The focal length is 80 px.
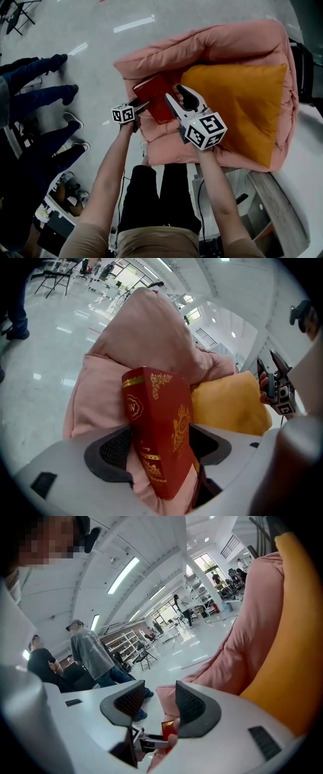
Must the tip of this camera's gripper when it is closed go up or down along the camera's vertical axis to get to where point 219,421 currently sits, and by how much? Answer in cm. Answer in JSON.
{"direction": "down", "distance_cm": 6.6}

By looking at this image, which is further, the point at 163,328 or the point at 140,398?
the point at 163,328

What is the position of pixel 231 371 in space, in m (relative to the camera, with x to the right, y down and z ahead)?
(0.394, -0.094, 0.333)

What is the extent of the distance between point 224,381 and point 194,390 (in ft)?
0.492

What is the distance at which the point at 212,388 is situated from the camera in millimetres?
271

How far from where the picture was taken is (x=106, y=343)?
90mm

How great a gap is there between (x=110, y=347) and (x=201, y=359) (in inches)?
11.18

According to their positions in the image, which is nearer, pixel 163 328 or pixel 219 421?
pixel 163 328

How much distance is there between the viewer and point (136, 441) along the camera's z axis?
0.092m

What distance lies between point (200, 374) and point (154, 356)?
0.740ft

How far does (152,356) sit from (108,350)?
0.072 m

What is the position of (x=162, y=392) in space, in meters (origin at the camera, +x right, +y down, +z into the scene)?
(0.002, 0.005, 0.102)

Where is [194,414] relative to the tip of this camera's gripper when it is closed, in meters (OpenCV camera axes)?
(0.113, 0.045, 0.151)

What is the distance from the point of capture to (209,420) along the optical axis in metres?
0.231

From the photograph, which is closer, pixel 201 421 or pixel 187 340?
pixel 187 340

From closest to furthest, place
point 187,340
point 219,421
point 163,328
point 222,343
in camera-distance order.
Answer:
1. point 163,328
2. point 187,340
3. point 219,421
4. point 222,343

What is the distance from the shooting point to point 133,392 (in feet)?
0.245

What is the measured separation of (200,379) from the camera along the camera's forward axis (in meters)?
0.321

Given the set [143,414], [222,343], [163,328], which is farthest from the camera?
[222,343]

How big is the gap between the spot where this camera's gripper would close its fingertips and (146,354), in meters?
0.116

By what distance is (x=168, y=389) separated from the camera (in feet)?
0.349

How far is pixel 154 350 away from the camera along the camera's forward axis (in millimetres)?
128

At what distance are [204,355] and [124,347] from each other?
317 mm

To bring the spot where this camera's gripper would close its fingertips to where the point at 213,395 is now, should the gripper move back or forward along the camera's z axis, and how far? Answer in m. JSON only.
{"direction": "forward", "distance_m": 0.147}

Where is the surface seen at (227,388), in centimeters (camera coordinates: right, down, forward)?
(27.1, 0.2, 25.4)

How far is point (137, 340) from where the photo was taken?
106 millimetres

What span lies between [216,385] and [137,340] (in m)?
0.320
